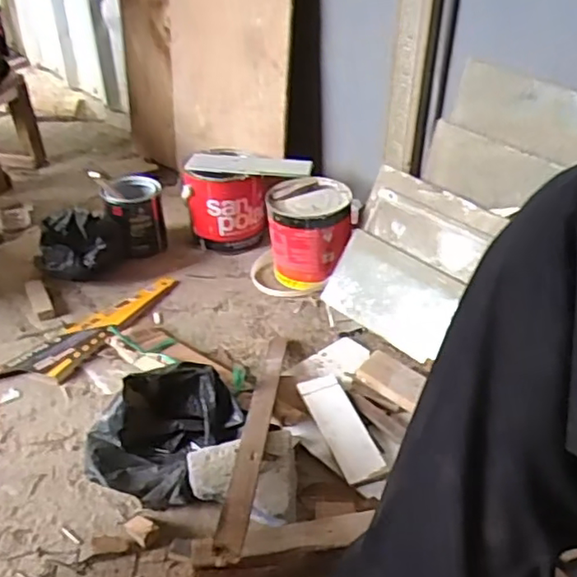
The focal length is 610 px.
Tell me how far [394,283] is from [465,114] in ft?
0.932

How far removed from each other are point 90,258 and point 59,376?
0.793ft

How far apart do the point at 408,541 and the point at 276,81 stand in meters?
0.931

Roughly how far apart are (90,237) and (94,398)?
1.023 feet

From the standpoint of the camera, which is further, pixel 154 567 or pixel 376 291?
pixel 376 291

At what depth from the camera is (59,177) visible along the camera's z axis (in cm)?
159.9

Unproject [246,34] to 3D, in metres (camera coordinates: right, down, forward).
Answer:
(-0.071, -0.465, 1.209)

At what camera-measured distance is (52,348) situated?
0.993m

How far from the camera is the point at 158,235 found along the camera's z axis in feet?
3.981

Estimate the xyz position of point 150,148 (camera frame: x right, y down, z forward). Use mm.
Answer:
(-342, -348, 1661)

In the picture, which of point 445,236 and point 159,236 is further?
point 159,236

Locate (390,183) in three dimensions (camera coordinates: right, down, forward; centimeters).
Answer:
(17.5, -17.6, 104.4)

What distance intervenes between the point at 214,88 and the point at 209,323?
1.749 ft

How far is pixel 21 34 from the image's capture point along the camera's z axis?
83.10 inches

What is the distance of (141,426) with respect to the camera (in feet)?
2.701

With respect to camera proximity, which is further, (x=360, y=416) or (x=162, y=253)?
(x=162, y=253)

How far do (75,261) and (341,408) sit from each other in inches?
21.07

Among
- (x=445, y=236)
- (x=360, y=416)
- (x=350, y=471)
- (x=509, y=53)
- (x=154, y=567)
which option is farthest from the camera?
(x=509, y=53)

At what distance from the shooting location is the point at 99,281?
3.789 ft

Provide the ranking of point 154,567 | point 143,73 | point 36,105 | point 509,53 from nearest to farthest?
point 154,567 < point 509,53 < point 143,73 < point 36,105

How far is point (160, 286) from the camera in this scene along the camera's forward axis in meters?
1.136

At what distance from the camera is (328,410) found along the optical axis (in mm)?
846

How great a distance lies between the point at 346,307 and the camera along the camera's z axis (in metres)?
1.025
